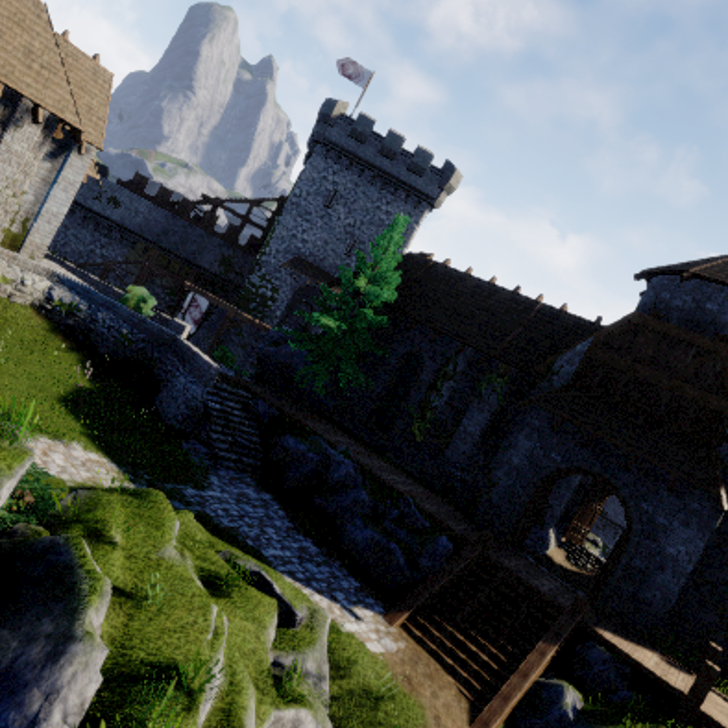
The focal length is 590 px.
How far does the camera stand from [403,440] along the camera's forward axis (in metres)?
26.8

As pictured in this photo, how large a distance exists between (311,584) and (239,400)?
8.99m

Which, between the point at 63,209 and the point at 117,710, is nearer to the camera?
the point at 117,710

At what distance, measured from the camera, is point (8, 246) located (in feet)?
73.9

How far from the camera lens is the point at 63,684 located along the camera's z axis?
7.13 metres

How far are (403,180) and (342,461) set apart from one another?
98.7 feet

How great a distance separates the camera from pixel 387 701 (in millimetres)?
12915

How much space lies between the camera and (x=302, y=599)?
43.7ft

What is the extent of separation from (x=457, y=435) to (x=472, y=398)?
5.51 ft

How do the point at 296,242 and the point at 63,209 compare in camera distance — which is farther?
the point at 296,242

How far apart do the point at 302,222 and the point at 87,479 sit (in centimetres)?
3354

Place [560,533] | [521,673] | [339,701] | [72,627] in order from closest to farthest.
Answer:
[72,627] < [339,701] < [521,673] < [560,533]

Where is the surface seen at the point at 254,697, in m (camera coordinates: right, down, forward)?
(-1.85, 5.44, 9.93)

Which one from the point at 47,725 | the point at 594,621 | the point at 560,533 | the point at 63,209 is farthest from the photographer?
the point at 560,533

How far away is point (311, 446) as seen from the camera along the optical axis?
69.6 ft

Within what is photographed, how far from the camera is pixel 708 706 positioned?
16472mm

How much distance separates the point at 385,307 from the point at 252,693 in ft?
68.7

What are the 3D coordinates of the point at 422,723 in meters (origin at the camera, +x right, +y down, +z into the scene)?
(1.14, 7.42, 12.95)

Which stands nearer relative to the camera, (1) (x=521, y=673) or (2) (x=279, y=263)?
(1) (x=521, y=673)

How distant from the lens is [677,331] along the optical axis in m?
19.9

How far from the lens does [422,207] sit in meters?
45.6

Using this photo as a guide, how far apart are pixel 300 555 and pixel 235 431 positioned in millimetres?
6249

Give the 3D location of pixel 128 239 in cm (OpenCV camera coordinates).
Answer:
(-1827, -971, 4363)
